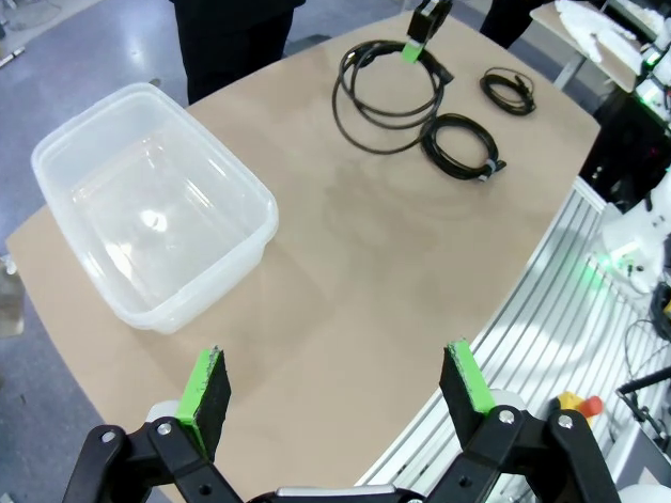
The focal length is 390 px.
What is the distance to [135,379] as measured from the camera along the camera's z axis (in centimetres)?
40.7

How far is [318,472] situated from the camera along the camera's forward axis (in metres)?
0.394

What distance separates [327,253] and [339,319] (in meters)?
0.095

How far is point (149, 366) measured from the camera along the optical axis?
417 millimetres

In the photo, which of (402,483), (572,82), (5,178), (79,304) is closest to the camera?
(79,304)

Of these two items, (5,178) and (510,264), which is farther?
(5,178)

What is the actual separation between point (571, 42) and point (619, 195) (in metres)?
1.059

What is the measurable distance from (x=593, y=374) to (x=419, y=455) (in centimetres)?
42.6

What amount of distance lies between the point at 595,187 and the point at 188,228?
2095 millimetres

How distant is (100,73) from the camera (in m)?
1.871

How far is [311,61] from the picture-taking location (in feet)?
2.379

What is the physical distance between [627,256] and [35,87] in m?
3.001

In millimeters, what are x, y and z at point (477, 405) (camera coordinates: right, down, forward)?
(40, 43, 99)

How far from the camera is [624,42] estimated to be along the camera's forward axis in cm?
149.7

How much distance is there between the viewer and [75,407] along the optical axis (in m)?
1.098

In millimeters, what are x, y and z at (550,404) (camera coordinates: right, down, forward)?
(409, 288, 618)

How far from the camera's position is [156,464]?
0.085 m

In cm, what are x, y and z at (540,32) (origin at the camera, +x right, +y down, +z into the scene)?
(171.4, -184.6, 257.4)

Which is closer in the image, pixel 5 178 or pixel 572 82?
pixel 5 178

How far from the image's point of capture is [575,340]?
27.20 inches

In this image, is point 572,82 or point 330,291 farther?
point 572,82

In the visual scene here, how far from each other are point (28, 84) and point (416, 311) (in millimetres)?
2728

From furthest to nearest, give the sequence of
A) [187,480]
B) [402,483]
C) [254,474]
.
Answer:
[402,483] → [254,474] → [187,480]
